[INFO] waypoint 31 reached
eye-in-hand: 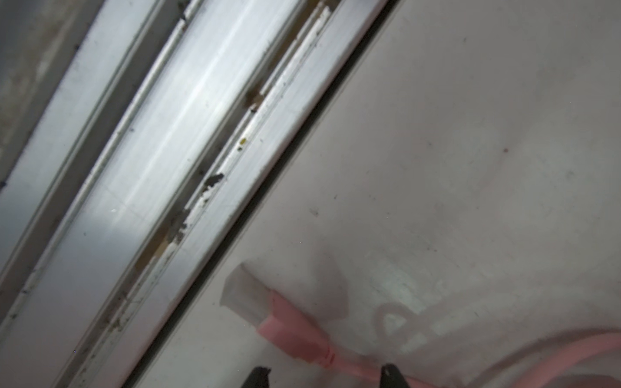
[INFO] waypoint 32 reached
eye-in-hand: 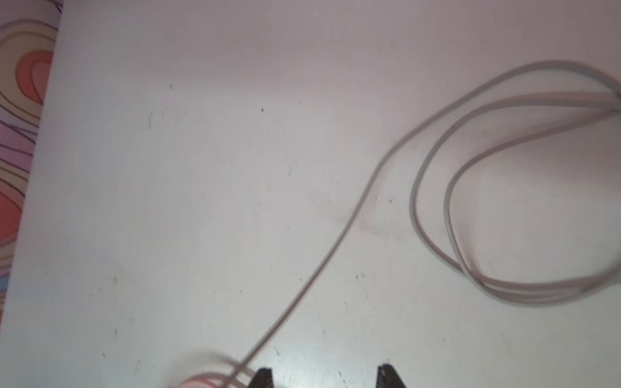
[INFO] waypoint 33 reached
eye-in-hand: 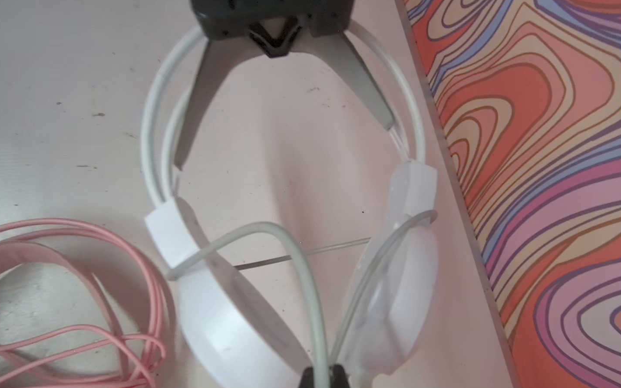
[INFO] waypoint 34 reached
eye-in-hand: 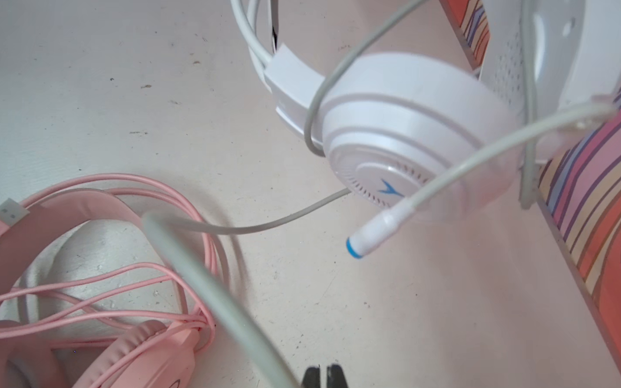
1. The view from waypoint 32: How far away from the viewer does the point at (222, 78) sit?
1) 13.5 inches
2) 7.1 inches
1)
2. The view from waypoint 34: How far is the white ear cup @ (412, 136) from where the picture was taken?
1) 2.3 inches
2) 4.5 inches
2)
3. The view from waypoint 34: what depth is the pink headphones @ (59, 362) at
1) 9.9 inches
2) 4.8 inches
1)
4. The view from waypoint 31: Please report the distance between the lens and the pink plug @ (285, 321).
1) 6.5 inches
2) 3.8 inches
2)
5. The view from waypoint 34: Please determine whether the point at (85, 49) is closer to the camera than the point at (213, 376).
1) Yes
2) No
2)
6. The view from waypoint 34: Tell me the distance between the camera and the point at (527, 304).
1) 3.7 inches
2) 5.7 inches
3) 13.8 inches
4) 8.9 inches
3)
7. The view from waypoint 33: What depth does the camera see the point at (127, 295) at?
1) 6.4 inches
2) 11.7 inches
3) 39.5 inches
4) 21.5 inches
2)
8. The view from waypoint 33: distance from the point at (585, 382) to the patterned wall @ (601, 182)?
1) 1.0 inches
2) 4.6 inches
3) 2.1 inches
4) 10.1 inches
4)
